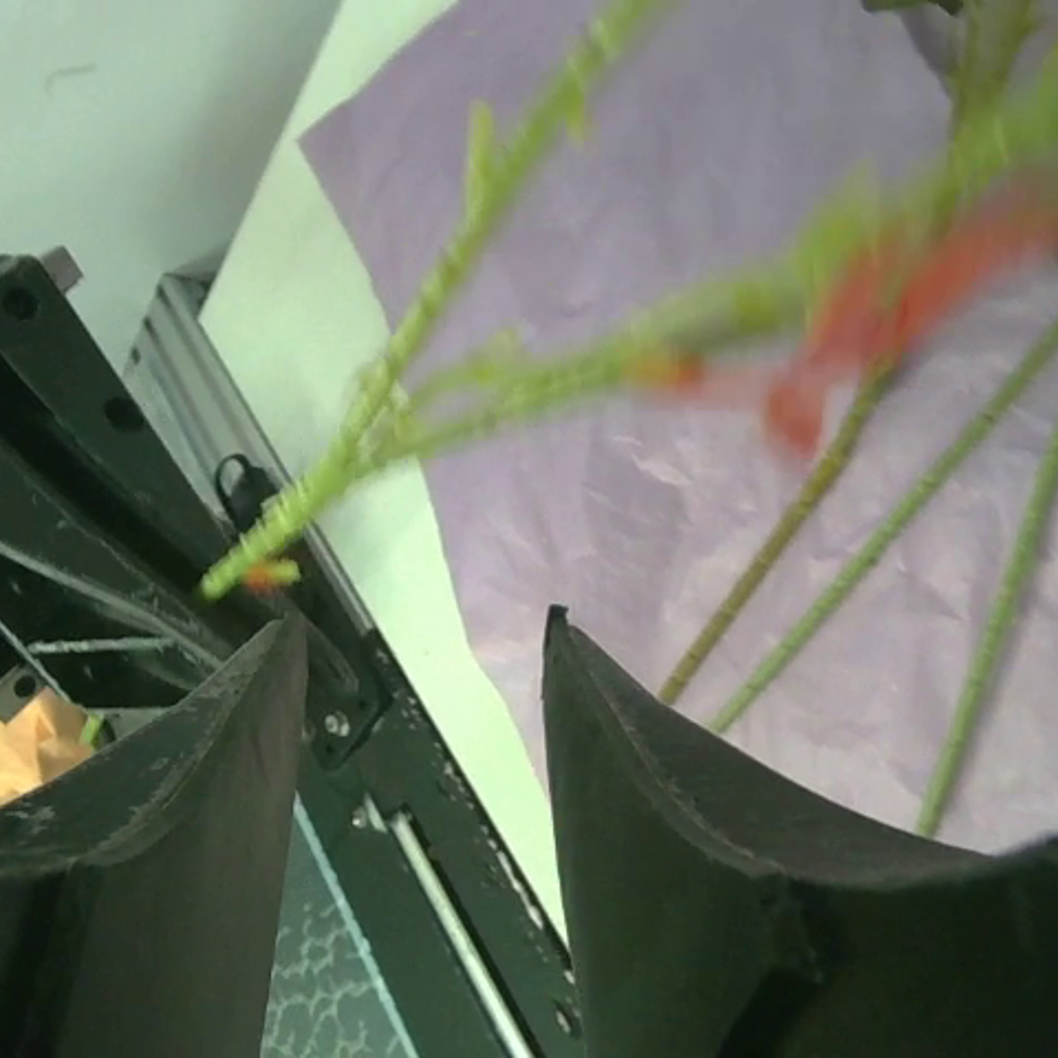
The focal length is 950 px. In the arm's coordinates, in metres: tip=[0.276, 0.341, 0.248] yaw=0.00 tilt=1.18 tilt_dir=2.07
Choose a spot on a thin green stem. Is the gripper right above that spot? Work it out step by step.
Thin green stem: at (1026, 556)
Going straight down, the gripper lands at: (979, 613)
Error right in the image ≈ 0.015 m
Error up in the image ≈ 0.019 m
Image right, in the arm's axes = (cos(yaw), sin(yaw)) = (cos(0.00), sin(0.00)) = (1.000, 0.000)
Image up, in the arm's axes = (-sin(yaw), cos(yaw)) = (0.000, 1.000)
Move = error right × image right + error up × image up = 0.015 × (1.000, 0.000) + 0.019 × (0.000, 1.000) = (0.015, 0.019) m
Goal = tip + move = (0.276, 0.341) + (0.015, 0.019) = (0.291, 0.360) m
Length of the move = √(0.015² + 0.019²) = 0.024 m
Lined up (within 0.02 m)? 0.024 ≥ 0.02, so no
